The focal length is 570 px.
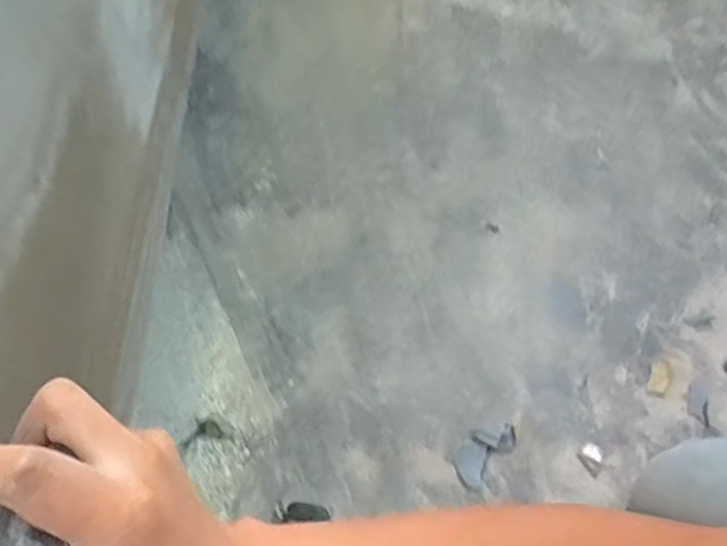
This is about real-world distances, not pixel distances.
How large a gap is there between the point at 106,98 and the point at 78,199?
0.104 meters

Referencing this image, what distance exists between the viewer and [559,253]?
3.202 feet

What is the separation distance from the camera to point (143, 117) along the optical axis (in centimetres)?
58.3

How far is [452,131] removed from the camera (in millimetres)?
1089

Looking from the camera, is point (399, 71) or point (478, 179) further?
point (399, 71)

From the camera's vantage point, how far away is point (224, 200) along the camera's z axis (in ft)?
3.301

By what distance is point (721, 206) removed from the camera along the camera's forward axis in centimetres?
106.5

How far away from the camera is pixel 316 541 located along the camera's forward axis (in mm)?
301

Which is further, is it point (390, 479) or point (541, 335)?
point (541, 335)

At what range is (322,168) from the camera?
104.4cm

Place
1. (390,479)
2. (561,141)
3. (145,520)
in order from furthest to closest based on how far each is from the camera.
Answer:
(561,141) → (390,479) → (145,520)

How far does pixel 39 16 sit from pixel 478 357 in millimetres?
682

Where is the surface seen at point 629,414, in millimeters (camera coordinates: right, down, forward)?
(381, 203, 823)

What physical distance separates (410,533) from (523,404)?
1.825 feet

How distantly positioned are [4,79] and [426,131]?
83.9 cm

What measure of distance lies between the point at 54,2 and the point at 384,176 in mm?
675

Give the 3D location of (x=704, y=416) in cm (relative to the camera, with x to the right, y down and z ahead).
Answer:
(48.8, 20.6, 82.2)

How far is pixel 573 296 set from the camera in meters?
0.929

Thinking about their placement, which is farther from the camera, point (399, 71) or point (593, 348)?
point (399, 71)

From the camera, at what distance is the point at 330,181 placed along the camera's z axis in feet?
3.426

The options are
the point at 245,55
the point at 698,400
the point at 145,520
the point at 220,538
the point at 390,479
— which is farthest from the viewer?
the point at 245,55

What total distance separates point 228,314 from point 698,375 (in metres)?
0.717

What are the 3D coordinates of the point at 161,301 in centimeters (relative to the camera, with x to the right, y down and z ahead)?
(-31.3, 4.4, 88.8)
